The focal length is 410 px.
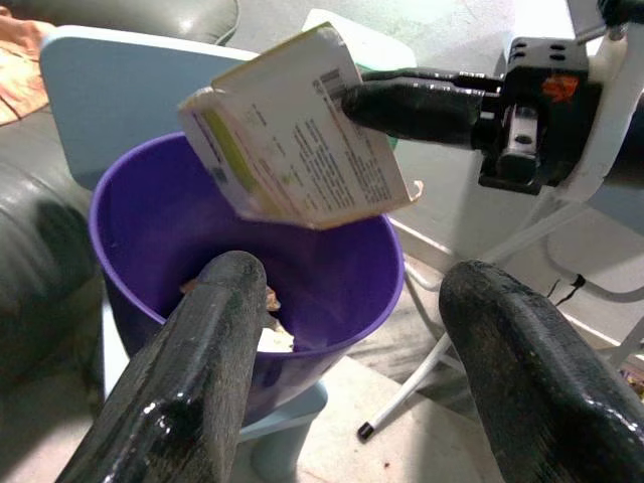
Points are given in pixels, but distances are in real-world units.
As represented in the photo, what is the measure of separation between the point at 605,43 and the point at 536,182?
5.3 cm

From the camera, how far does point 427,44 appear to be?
1.019 meters

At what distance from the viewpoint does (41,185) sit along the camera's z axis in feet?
1.662

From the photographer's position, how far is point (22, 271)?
18.97 inches

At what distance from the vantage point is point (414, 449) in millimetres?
903

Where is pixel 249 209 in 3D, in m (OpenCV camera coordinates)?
(-0.061, -0.024, 0.326)

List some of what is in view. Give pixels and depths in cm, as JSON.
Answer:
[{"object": "flattened paper carton", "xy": [298, 156], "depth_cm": 24.6}]

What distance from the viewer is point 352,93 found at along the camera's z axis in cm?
19.9

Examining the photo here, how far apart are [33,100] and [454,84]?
682 millimetres

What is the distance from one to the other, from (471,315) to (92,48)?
0.464m

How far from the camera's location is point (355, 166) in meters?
0.236

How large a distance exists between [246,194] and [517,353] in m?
0.267

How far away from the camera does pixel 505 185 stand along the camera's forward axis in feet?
0.536

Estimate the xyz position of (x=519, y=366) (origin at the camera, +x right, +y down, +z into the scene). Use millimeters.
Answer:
(31, 21, 65)

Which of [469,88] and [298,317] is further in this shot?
[298,317]

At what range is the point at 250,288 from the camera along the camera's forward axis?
3.30 inches

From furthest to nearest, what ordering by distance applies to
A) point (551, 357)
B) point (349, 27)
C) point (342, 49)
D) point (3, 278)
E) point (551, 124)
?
point (349, 27), point (3, 278), point (342, 49), point (551, 124), point (551, 357)

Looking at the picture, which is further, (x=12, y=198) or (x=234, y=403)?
(x=12, y=198)
